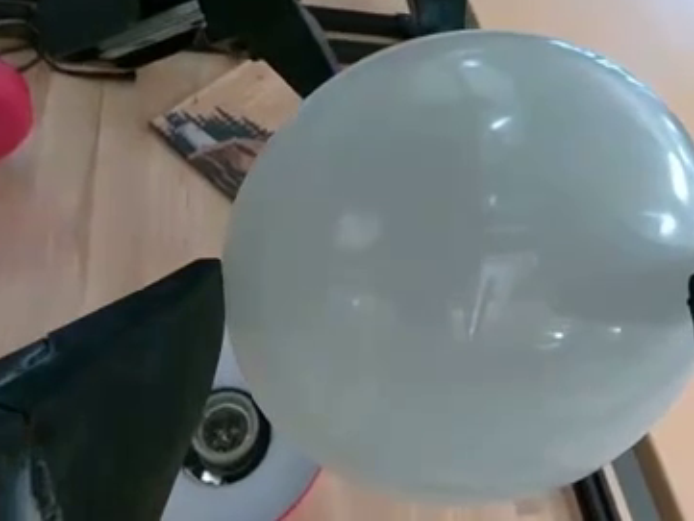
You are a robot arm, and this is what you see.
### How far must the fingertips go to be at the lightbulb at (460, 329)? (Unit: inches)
0.3

